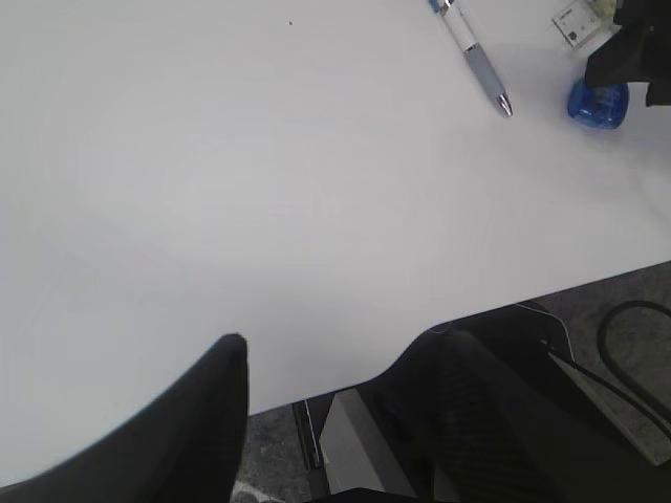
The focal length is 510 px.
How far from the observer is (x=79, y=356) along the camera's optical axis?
1.081 ft

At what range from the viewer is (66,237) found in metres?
0.331

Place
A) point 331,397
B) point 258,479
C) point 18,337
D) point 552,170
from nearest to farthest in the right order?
point 18,337 → point 552,170 → point 331,397 → point 258,479

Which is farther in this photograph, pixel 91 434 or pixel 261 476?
pixel 261 476

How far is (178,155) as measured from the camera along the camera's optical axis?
34.2 cm

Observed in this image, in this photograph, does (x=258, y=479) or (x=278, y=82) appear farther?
(x=258, y=479)

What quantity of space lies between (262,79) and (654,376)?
1287mm

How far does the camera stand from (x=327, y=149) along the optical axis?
1.164ft

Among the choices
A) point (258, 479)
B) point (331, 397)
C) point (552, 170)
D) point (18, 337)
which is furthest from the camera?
point (258, 479)

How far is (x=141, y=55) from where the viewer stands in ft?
1.121

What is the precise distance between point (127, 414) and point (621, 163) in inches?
15.12

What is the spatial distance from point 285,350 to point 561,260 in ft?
0.679

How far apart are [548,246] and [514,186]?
0.051 m

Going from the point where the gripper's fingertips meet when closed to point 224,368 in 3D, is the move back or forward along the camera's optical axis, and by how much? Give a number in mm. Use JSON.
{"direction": "back", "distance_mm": 21}

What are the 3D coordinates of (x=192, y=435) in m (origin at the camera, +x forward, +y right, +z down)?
(0.080, -0.022, 0.031)

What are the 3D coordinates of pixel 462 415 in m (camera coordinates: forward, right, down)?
(0.103, 0.025, 0.036)

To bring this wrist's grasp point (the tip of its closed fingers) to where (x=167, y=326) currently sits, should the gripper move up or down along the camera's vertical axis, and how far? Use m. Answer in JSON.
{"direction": "down", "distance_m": 0.028}

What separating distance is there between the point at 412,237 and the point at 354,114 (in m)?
0.094

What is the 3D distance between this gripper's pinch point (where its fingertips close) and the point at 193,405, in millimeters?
43

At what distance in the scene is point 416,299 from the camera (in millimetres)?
360

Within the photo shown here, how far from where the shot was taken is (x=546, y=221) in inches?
14.71

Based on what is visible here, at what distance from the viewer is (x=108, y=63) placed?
33.9cm

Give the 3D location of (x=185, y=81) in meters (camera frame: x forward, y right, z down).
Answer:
(0.344, -0.100, -0.102)

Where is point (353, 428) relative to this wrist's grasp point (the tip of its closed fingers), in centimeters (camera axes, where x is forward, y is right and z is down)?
(70.4, 2.6, 27.6)

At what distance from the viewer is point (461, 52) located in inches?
14.57

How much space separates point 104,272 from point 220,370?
10.53 inches

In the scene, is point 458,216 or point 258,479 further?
point 258,479
